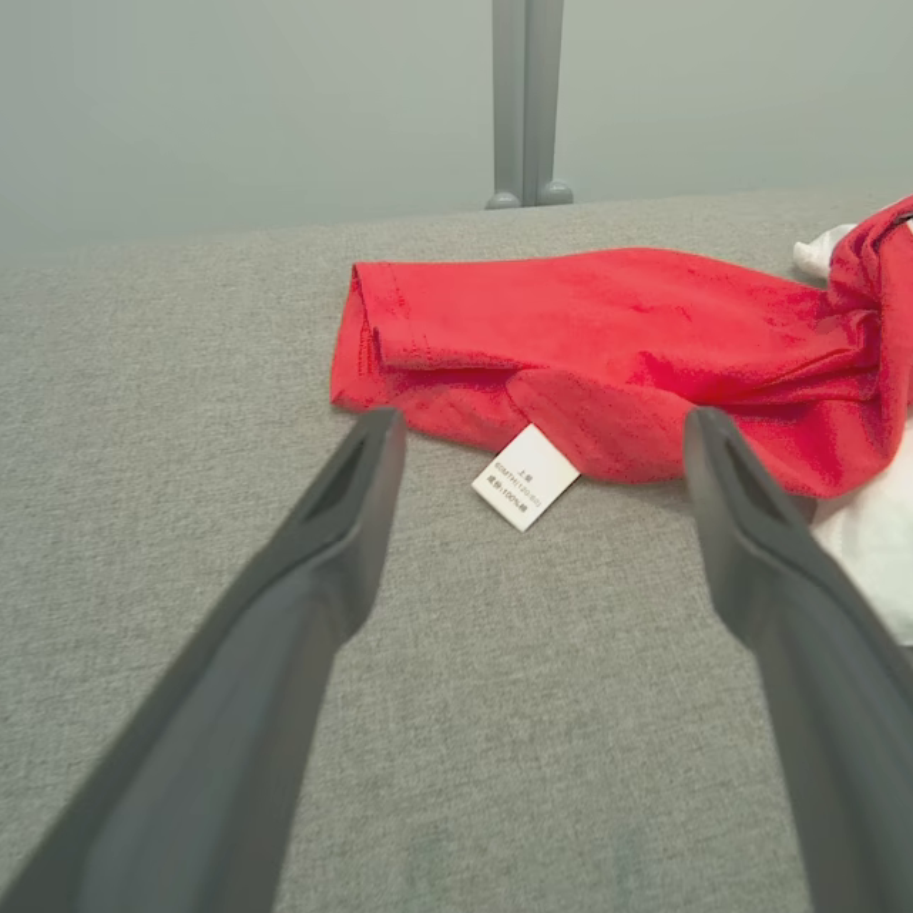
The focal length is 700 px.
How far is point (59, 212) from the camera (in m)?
0.672
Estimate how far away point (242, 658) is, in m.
0.067
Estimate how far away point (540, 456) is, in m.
0.250
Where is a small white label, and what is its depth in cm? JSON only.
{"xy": [526, 477], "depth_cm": 24.6}
